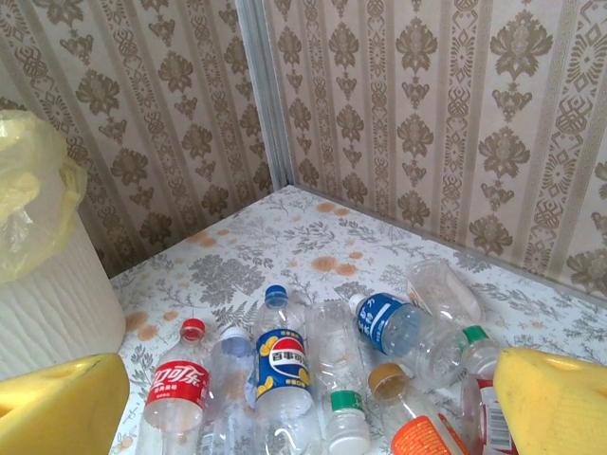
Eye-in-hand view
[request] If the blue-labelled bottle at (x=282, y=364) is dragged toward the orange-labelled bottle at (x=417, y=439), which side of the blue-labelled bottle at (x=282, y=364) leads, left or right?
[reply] right
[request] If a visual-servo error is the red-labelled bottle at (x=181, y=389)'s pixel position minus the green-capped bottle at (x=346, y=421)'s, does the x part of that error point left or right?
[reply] left
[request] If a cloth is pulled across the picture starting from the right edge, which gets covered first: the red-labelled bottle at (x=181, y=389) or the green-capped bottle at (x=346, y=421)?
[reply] the green-capped bottle
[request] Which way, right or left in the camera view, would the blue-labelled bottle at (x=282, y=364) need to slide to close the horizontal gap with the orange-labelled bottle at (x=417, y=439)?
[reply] right
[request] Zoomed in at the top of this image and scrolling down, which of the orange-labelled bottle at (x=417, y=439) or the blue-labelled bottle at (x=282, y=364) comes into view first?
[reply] the blue-labelled bottle
